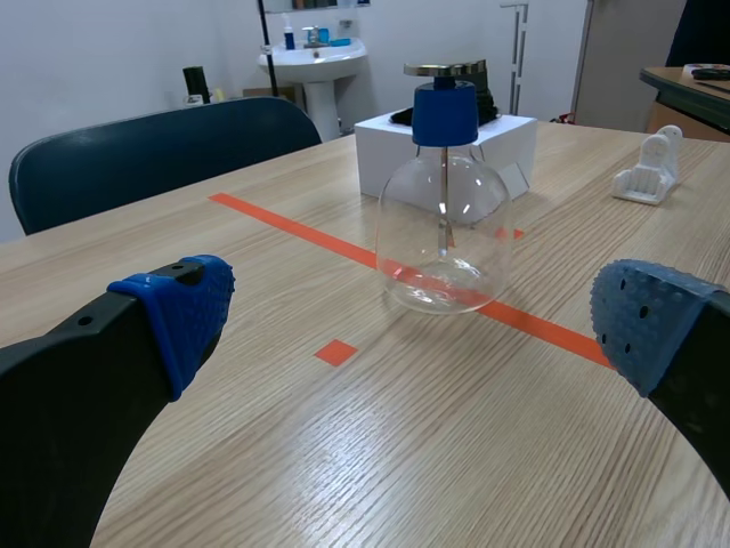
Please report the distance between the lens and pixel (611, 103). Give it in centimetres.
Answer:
Approx. 238.7 cm
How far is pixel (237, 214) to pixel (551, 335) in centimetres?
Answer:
Approx. 34.3 cm
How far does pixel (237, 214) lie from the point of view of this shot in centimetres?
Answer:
Approx. 48.4 cm
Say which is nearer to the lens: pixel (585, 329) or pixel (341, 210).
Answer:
Pixel (585, 329)
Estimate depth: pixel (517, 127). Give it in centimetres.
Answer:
Approx. 43.2 cm
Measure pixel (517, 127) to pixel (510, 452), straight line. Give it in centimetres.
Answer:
Approx. 32.8 cm
